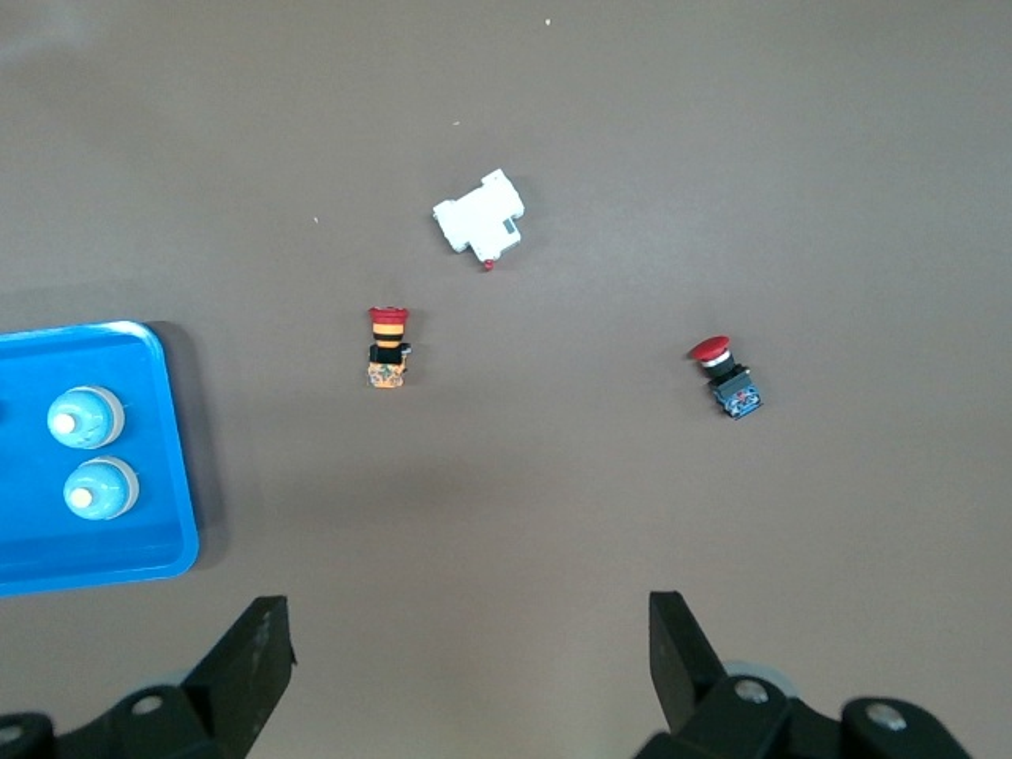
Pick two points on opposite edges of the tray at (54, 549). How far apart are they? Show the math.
Physical size: about 26.2 cm
Edge pixels: (72, 325), (101, 583)
Size in the image = sqrt((101 - 72)^2 + (583 - 325)^2) = 260 px
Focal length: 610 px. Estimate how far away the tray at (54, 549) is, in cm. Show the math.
Depth = focal length * physical size / size in the image = 610 * 26.2 / 260 = 61.5 cm
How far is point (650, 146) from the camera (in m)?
0.592
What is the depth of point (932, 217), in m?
0.596
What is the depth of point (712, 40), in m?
0.579
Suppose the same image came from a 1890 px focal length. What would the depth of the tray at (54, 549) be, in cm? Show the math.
Depth = focal length * physical size / size in the image = 1890 * 26.2 / 260 = 190.5 cm
